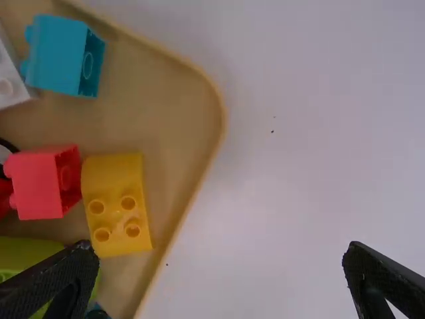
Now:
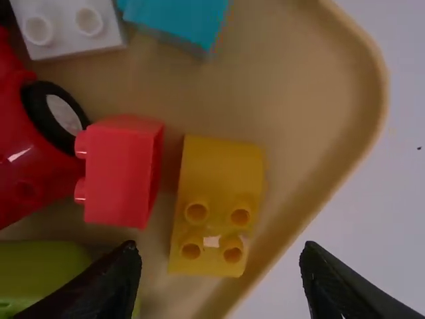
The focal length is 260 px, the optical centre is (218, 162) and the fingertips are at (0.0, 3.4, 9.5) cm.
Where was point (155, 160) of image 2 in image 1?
[67, 171]
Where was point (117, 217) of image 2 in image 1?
[41, 214]
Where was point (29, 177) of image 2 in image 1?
out of view
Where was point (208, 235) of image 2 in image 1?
[110, 221]
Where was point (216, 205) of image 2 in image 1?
[109, 199]
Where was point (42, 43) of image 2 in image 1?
out of view
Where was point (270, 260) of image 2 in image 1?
[175, 230]
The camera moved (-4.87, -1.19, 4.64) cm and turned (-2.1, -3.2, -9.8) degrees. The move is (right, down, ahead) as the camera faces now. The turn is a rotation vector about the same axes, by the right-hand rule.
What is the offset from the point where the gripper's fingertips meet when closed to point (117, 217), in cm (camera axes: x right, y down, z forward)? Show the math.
In image 1: (41, 214)
Lens distortion: small
Corrected for the turn = (41, 214) rotated by (2.1, 3.2, 9.8) degrees = (57, 174)
Parallax in x = 57 - 117 = -60 px
Pixels from centre = 57 - 218 = -161 px
Depth = (focal length × move right - pixels from centre × move ahead) / parallax = (260 × (-4.87) - (-161) × 4.64) / (-60) = (-1266.2 - (-747.04)) / (-60) = -519.16 / (-60) = 8.7 cm
Right of the camera = (x - centre x) × depth / focal length = (117 - 218) × 8.7 / 260 = -3.4 cm
Down from the camera = (y - centre y) × depth / focal length = (217 - 162) × 8.7 / 260 = 1.8 cm
Offset = (right, down, depth) - fingertips = (-3.4, 1.8, 8.7) - (0.0, 3.4, 9.5) = (-3.4, -1.6, -0.8) cm
Would the fingertips close on that exact spot? maybe
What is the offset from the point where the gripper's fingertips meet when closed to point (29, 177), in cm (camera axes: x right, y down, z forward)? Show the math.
In image 1: out of view, so can't triangulate
Depth by eye ≈ 8.0 cm
Right of the camera = (x - centre x) × depth / focal length = (29 - 218) × 8.0 / 260 = -5.8 cm
Down from the camera = (y - centre y) × depth / focal length = (177 - 162) × 8.0 / 260 = 0.5 cm
Offset = (right, down, depth) - fingertips = (-5.8, 0.5, 8.0) - (0.0, 3.4, 9.5) = (-5.8, -2.9, -1.5) cm
Would the fingertips close on that exact spot? no
